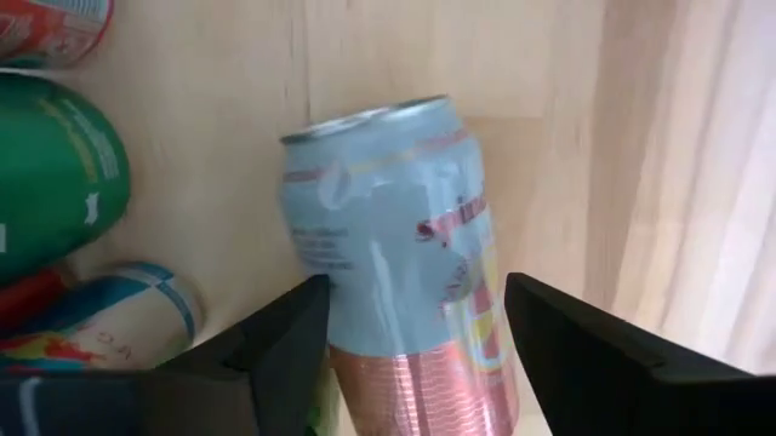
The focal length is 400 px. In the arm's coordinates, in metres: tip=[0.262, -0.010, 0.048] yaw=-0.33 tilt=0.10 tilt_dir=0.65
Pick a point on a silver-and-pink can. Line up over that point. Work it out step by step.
Silver-and-pink can: at (386, 210)
Spot straight below the gripper: (423, 287)
Offset right in the picture ≈ -0.011 m
Offset up in the picture ≈ 0.024 m
Picture right, in the arm's axes = (cos(yaw), sin(yaw)) = (cos(-0.33), sin(-0.33)) = (0.946, -0.324)
Picture up, in the arm's axes = (-sin(yaw), cos(yaw)) = (0.324, 0.946)
Move = offset right · picture right + offset up · picture up = -0.011 · (0.946, -0.324) + 0.024 · (0.324, 0.946) = (-0.003, 0.026) m
New position = tip + move = (0.262, -0.010) + (-0.003, 0.026) = (0.259, 0.016) m
Distance to move = √((-0.003)² + 0.026²) = 0.026 m
Lined up to begin with (within 0.02 m)? 0.026 ≥ 0.02, so no
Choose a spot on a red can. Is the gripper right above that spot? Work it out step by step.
Red can: at (52, 29)
Spot straight below the gripper: (423, 287)
Offset right in the picture ≈ -0.117 m
Offset up in the picture ≈ 0.073 m
Picture right, in the arm's axes = (cos(yaw), sin(yaw)) = (cos(-0.33), sin(-0.33)) = (0.946, -0.324)
Picture up, in the arm's axes = (-sin(yaw), cos(yaw)) = (0.324, 0.946)
Move = offset right · picture right + offset up · picture up = -0.117 · (0.946, -0.324) + 0.073 · (0.324, 0.946) = (-0.087, 0.107) m
New position = tip + move = (0.262, -0.010) + (-0.087, 0.107) = (0.175, 0.097) m
Distance to move = √((-0.087)² + 0.107²) = 0.138 m
Lined up (within 0.02 m)? 0.138 ≥ 0.02, so no
